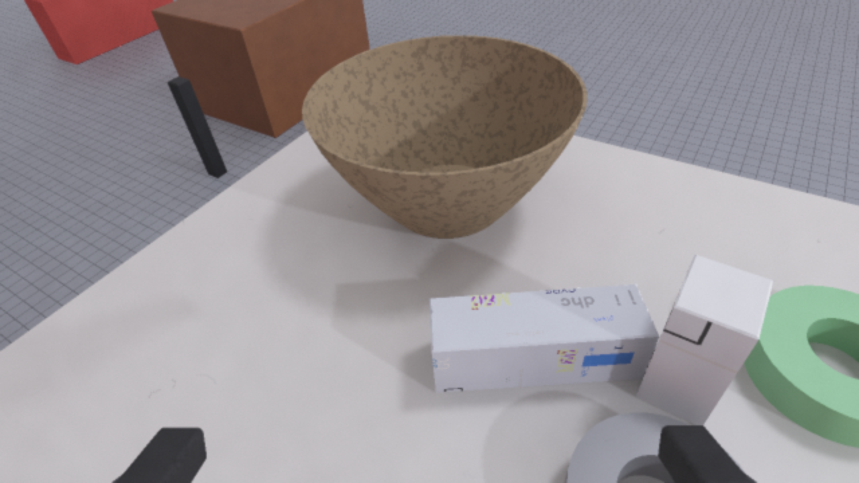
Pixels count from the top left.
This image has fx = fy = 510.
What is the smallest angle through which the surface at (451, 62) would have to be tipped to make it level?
68 deg
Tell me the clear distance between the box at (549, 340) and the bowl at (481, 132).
0.046 m
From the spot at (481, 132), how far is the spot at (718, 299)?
0.205 m
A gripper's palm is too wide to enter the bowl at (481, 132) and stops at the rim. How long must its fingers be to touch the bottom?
0.075 m
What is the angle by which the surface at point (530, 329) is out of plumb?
90 deg
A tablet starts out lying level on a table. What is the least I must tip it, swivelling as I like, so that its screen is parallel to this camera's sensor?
46 deg
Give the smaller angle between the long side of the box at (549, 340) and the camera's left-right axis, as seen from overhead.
2 deg
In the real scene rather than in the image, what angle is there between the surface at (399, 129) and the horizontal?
59 deg
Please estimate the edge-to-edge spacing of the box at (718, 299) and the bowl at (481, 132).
0.078 m
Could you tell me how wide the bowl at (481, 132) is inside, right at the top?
0.151 m
